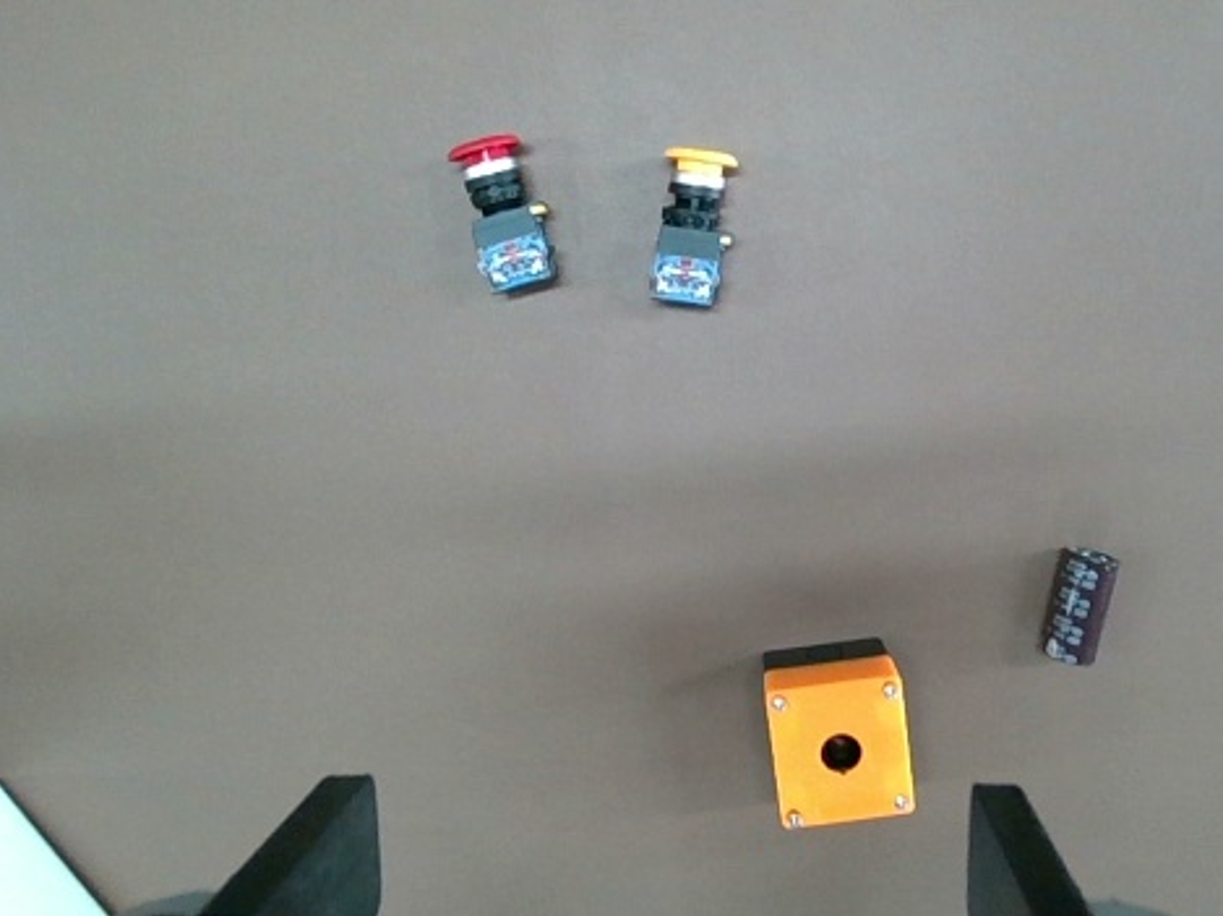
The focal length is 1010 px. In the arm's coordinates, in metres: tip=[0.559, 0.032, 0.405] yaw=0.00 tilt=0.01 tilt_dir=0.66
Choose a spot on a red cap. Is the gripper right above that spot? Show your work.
Red cap: at (486, 150)
Going straight down, the gripper lands at: (717, 469)
Error right in the picture ≈ -0.117 m
Error up in the picture ≈ 0.171 m
Picture right, in the arm's axes = (cos(yaw), sin(yaw)) = (cos(0.00), sin(0.00)) = (1.000, 0.000)
Picture up, in the arm's axes = (-sin(yaw), cos(yaw)) = (0.000, 1.000)
Move = error right × picture right + error up × picture up = -0.117 × (1.000, 0.000) + 0.171 × (0.000, 1.000) = (-0.117, 0.171) m
New position = tip + move = (0.559, 0.032) + (-0.117, 0.171) = (0.442, 0.203) m
Length of the move = √((-0.117)² + 0.171²) = 0.207 m
Lined up (within 0.02 m)? 0.207 ≥ 0.02, so no
